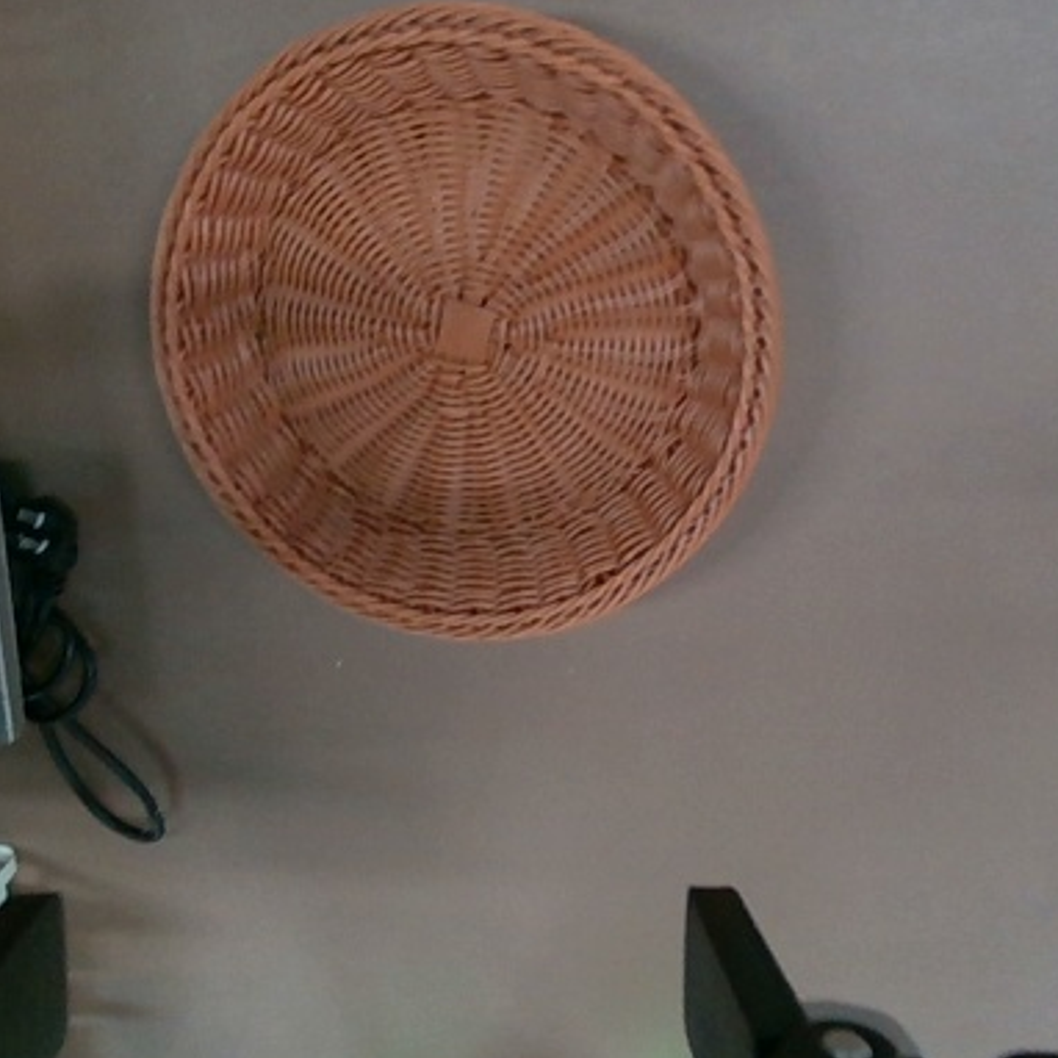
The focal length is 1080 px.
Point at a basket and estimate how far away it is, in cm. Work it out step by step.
Location: (469, 294)
Edges: (241, 93), (696, 547)
Size in pixels = √((696 - 241)² + (547 - 93)²) = 643 px
Actual size ≈ 29.0 cm
Depth = focal length · actual size / size in pixels = 1080 · 29.0 / 643 = 48.7 cm
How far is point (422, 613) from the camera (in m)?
0.54
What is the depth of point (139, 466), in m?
0.60
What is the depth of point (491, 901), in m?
0.67
